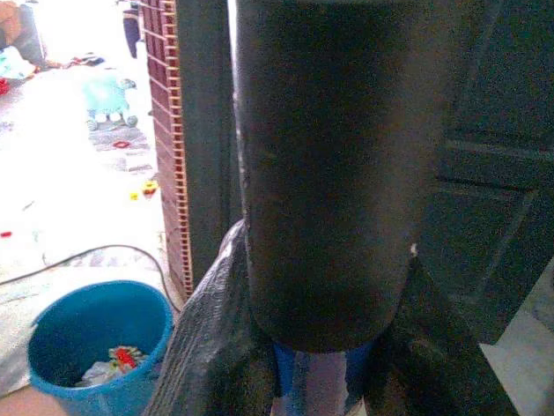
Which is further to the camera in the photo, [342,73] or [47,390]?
[47,390]

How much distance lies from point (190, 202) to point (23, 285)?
26.17 inches

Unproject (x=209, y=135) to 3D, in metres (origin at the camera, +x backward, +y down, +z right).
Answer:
(-0.762, -0.155, -0.145)

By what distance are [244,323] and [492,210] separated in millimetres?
944

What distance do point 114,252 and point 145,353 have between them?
478 millimetres

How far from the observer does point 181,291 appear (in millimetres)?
1043

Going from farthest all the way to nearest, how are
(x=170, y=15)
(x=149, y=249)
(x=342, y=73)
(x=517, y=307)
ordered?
(x=149, y=249), (x=517, y=307), (x=170, y=15), (x=342, y=73)

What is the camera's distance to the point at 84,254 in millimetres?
1223

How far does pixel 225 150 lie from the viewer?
2.600 feet

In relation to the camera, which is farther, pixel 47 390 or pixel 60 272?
pixel 60 272

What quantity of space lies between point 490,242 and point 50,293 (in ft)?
4.03

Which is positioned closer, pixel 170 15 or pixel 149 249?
pixel 170 15

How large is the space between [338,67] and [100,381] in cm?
95.2

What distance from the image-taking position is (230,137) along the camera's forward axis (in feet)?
2.54

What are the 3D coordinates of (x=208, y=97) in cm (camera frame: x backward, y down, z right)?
(-71.2, -22.1, -13.8)

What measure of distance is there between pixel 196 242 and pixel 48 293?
1.722 ft

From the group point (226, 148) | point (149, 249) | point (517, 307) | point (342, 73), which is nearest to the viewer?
point (342, 73)

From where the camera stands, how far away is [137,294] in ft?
2.70

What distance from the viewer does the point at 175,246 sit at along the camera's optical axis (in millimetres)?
968

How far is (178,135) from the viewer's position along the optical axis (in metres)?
0.73

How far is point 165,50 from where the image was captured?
632 mm

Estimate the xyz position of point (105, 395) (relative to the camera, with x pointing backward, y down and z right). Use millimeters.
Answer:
(-654, 340, -313)

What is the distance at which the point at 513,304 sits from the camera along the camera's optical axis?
959 mm
